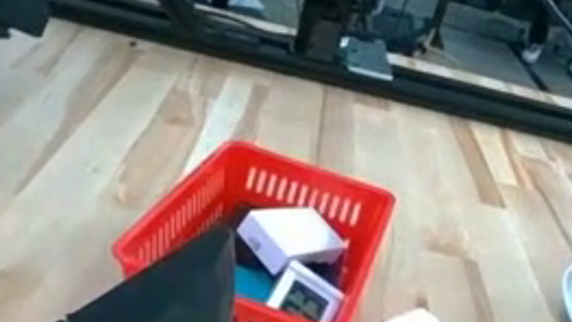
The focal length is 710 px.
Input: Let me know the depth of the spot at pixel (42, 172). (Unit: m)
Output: ~0.482 m
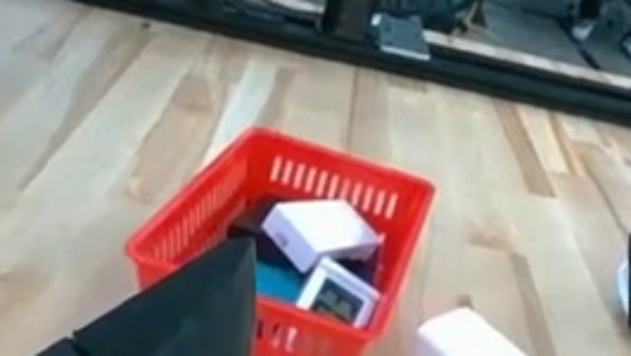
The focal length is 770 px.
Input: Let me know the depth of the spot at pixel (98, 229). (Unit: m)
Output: ~0.434 m
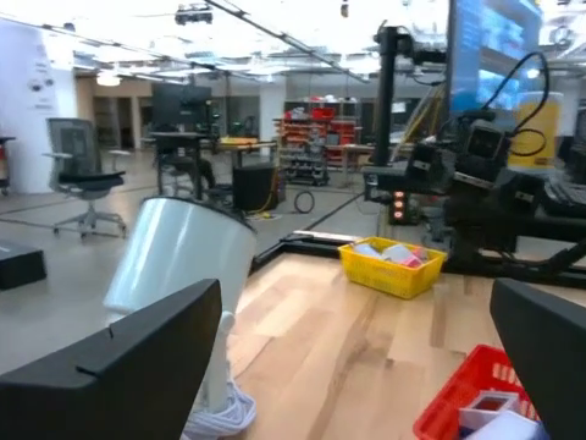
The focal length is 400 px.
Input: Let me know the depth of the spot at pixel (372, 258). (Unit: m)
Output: ~0.622 m
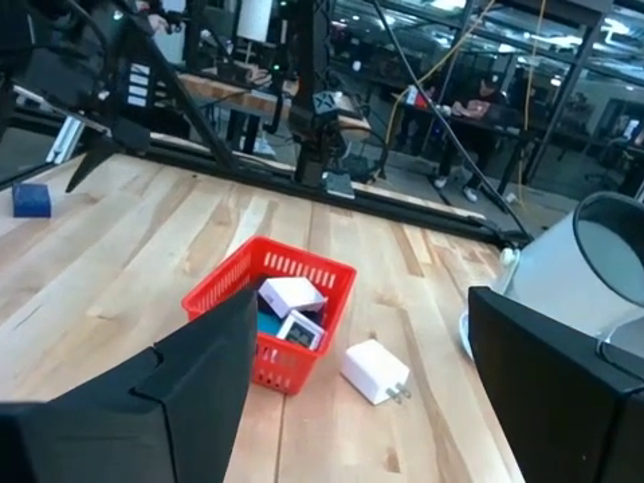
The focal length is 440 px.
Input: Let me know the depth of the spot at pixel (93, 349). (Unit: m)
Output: ~0.334 m
